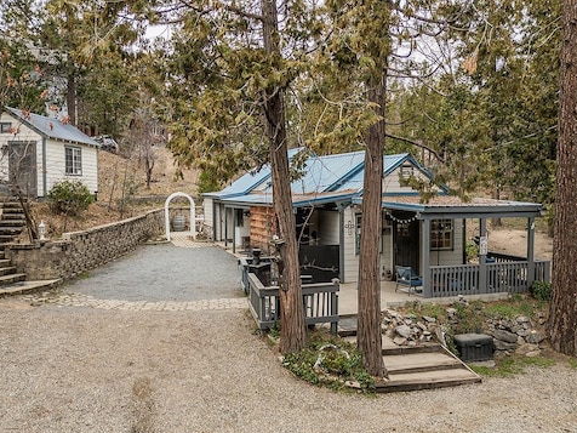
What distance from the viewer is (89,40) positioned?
6.05 meters

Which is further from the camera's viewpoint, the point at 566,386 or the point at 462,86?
the point at 462,86

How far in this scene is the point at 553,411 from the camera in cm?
665

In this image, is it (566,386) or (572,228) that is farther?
(572,228)

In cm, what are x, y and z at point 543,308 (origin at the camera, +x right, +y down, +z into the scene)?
(641, 232, 1107)

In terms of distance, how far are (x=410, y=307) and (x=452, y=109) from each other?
691 inches

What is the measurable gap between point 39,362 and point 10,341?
1191 millimetres

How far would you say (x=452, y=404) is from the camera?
6626 millimetres

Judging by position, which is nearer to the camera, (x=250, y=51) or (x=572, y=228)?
(x=250, y=51)

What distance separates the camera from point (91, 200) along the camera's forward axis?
1717cm

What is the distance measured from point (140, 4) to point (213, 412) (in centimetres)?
562

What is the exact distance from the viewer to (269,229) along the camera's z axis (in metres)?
15.9

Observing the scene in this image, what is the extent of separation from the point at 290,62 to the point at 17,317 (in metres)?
7.61

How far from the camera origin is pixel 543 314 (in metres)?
10.8

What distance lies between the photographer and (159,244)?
2153 centimetres

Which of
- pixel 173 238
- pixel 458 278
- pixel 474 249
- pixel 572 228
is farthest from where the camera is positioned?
pixel 173 238

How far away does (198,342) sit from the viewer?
318 inches

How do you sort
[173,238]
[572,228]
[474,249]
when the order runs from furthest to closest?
[173,238]
[474,249]
[572,228]

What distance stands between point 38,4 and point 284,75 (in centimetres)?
2648

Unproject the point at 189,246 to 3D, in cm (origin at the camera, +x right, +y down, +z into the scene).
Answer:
(-470, 144, 2067)

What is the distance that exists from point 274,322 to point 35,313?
17.0ft

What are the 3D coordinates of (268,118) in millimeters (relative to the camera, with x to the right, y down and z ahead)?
(-317, -1540, 6858)

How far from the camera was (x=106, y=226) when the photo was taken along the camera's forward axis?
51.6 ft
